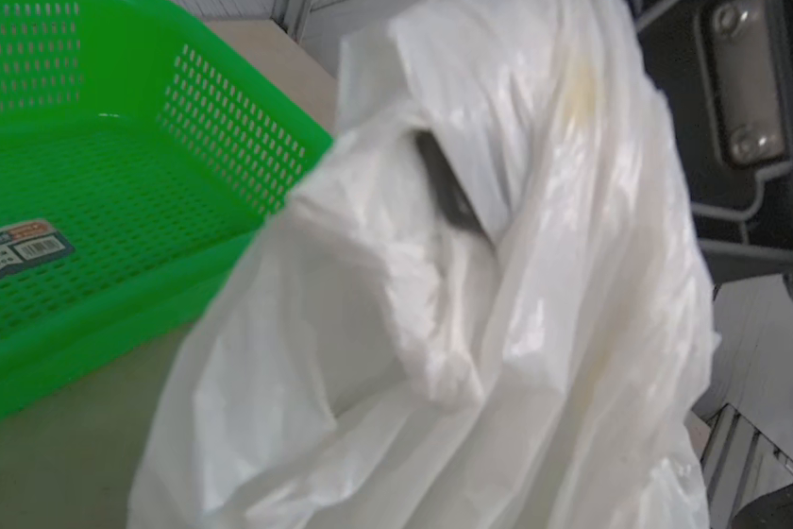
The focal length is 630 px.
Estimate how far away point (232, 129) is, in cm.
50.0
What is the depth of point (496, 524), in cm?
9.7
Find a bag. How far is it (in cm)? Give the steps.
Location: (416, 495)
Opposite edges: (151, 431), (684, 427)
Apparent span = sqrt((684 - 151)^2 + (431 - 427)^2) = 533 px
Real span ≈ 8.4 cm
Depth = focal length * real span / apparent span = 630 * 8.4 / 533 = 9.9 cm
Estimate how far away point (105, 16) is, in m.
0.476
